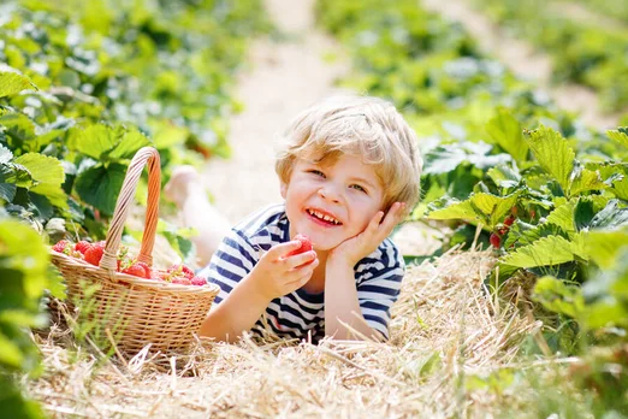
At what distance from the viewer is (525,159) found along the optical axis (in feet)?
10.9

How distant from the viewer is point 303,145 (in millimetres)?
2672

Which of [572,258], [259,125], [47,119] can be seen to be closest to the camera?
[572,258]

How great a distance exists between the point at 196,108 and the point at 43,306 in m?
4.84

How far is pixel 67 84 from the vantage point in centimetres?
395

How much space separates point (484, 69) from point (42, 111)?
18.9 feet

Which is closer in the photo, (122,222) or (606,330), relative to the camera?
(606,330)

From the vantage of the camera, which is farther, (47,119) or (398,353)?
(47,119)

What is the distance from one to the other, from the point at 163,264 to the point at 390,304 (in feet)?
4.05

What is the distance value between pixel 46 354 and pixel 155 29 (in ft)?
22.2

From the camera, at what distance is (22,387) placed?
1784mm

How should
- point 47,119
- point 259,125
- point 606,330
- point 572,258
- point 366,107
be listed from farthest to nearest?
point 259,125 → point 47,119 → point 366,107 → point 572,258 → point 606,330

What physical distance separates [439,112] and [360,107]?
4342 mm

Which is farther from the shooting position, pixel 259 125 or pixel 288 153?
pixel 259 125

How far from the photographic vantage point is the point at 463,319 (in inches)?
93.7

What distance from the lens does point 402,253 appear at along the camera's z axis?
3617 millimetres

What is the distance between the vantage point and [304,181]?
2622mm

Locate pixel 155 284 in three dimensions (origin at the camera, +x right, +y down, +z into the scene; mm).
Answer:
(-469, 223, 2223)

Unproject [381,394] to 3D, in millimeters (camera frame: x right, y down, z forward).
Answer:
(183, 498, 2002)

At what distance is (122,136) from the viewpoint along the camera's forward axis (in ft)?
9.98

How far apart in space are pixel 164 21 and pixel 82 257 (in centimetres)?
713

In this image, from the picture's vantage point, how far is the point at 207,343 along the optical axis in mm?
2533

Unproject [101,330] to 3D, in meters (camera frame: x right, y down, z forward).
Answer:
(-0.66, 0.37, 2.32)
